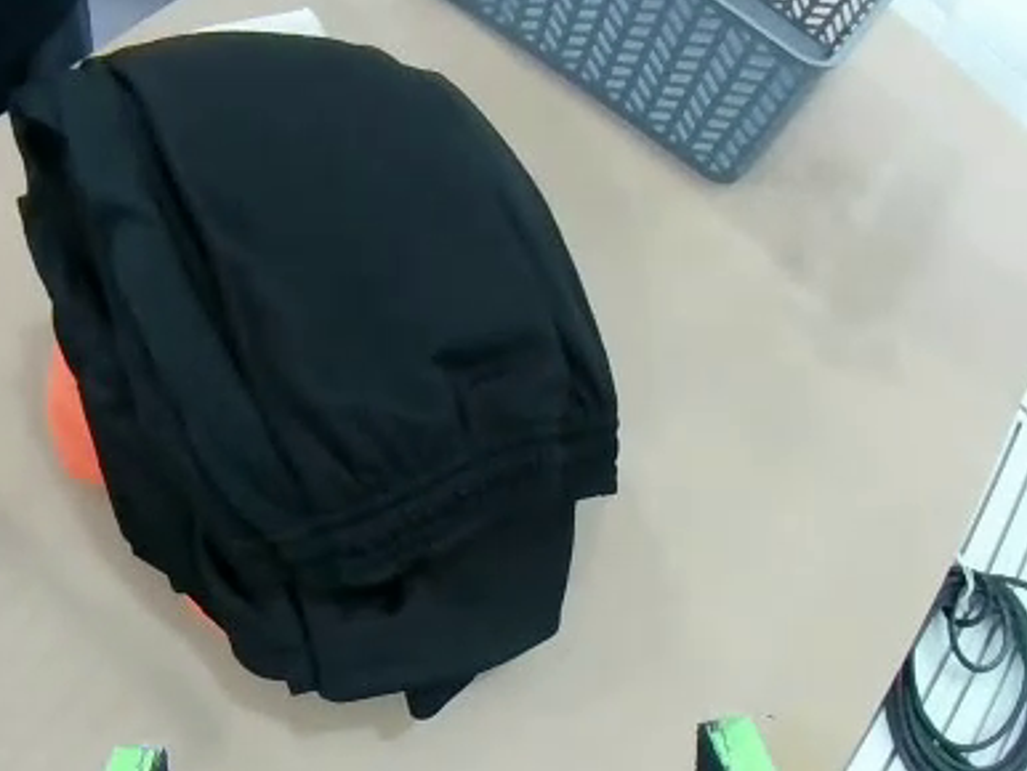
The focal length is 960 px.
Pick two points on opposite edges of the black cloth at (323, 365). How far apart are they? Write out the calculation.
Real size ≈ 19.2 cm
Opposite edges: (97, 440), (578, 282)
Size in the image = √((578 − 97)² + (440 − 282)²) = 506 px
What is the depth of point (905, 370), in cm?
55.6
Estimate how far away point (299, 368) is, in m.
0.300
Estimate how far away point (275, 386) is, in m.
0.299
